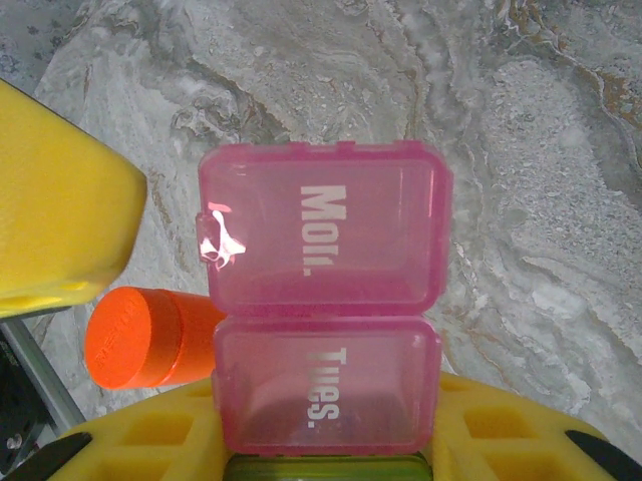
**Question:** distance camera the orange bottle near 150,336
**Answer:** ~18.4cm

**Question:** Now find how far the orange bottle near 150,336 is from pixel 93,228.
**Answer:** ~14.3cm

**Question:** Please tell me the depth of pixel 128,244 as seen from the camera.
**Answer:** ~6.0cm

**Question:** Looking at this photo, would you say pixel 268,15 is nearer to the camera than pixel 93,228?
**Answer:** No

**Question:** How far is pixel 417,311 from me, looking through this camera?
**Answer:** ~6.6cm

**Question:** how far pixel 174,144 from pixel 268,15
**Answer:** ~14.9cm

